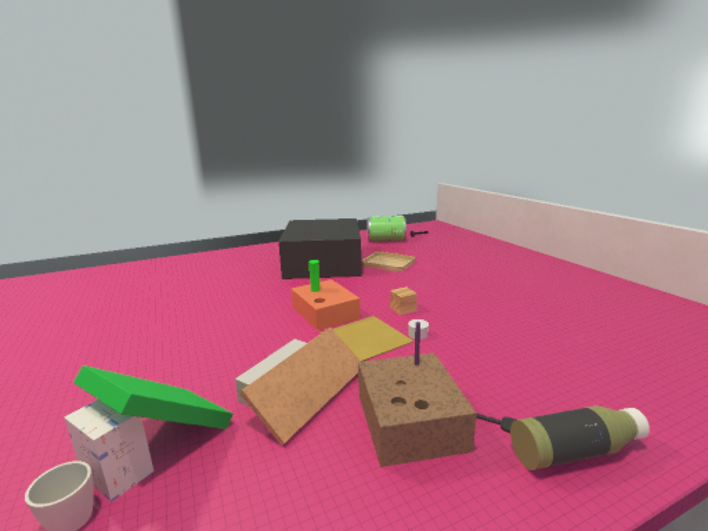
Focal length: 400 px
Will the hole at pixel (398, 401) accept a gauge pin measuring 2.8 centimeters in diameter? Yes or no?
no
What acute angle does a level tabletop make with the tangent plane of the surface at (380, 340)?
0°
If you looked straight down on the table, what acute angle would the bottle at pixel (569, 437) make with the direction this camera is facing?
78°
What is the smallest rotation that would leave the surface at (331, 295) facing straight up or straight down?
1°
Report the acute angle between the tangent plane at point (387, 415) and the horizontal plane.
0°
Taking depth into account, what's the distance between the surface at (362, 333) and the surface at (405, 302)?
11.2 centimeters
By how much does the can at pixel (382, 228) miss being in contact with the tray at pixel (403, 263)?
11.1 centimeters
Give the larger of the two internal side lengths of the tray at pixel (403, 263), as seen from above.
10.5 centimeters
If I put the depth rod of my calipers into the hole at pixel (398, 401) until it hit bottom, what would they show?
0.7 centimeters
